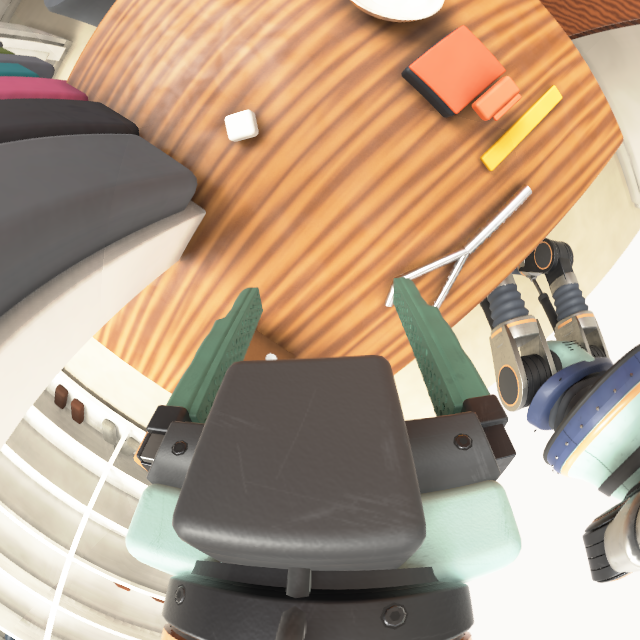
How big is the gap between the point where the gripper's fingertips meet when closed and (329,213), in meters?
0.164

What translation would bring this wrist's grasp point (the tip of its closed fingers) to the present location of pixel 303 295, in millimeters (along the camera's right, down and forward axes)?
(-25, -15, 182)

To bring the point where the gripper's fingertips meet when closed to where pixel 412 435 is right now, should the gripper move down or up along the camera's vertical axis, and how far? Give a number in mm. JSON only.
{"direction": "down", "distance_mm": 42}

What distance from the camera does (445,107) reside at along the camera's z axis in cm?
20.6

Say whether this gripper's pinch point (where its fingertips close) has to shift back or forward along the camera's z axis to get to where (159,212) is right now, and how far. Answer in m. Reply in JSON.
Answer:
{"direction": "forward", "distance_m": 0.035}

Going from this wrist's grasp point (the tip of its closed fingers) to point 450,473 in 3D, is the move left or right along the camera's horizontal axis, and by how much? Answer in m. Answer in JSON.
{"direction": "right", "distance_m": 0.023}

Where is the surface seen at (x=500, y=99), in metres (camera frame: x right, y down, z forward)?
(0.176, -0.215, 0.171)

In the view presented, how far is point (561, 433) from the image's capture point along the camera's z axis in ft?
1.084

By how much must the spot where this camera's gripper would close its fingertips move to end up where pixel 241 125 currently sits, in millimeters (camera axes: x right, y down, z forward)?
(-83, -179, 58)

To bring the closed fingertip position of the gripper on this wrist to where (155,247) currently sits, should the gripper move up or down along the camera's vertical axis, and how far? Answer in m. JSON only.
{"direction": "up", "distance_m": 0.048}

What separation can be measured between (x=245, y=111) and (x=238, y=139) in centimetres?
3.1

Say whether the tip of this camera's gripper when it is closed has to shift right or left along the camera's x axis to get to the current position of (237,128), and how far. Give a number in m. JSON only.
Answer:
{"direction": "left", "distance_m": 0.087}

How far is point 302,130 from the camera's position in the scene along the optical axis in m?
0.247

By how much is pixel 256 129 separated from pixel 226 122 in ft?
0.107

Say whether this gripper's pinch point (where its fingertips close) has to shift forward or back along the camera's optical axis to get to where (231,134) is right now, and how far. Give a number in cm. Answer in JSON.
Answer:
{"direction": "forward", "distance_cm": 6.2}

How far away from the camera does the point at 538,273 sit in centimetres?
76.6

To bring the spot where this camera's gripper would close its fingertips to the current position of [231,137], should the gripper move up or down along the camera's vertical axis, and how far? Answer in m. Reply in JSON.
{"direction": "up", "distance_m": 0.170}

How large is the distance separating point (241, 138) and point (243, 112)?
0.094ft

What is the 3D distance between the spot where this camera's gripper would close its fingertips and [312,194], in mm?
169

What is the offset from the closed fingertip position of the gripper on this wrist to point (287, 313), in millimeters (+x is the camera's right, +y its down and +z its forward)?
(-46, 7, 196)
